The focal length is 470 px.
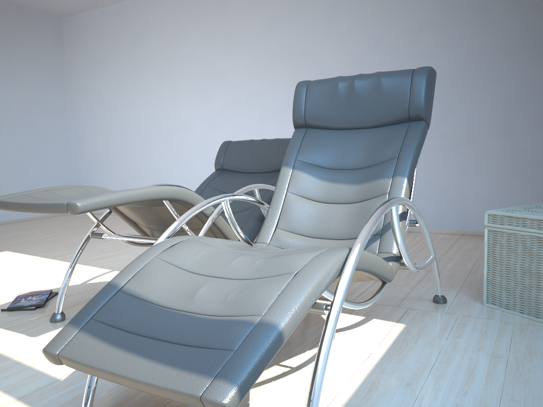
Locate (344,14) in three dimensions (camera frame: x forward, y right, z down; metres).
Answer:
(4.86, 0.76, -1.95)

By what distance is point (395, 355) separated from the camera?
6.38 feet

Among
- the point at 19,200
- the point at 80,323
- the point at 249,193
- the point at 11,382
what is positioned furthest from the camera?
the point at 249,193

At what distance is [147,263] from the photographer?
5.10 feet

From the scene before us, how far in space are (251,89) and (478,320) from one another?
156 inches

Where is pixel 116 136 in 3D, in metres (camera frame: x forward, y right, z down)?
(6.72, -2.21, -0.96)

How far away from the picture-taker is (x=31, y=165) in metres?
6.66

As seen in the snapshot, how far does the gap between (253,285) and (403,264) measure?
43.8 inches

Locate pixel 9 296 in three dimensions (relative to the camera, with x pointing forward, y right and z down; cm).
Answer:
(297, -165, 59)

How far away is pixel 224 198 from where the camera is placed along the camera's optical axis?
209 cm

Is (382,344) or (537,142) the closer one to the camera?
(382,344)

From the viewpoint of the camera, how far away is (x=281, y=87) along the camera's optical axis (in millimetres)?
5320

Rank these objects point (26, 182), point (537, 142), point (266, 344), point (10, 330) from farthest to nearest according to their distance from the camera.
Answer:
point (26, 182) > point (537, 142) > point (10, 330) > point (266, 344)

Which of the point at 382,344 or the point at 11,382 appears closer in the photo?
the point at 11,382

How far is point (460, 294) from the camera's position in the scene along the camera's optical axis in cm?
271

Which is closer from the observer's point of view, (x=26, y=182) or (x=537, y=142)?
(x=537, y=142)

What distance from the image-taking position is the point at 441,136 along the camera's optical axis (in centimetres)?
451

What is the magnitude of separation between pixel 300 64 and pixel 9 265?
136 inches

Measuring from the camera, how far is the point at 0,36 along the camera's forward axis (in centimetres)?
625

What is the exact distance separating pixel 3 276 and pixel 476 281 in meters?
3.31

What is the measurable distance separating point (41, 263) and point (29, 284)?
0.71 meters

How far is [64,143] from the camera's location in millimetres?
7123

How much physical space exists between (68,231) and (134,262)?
175 inches
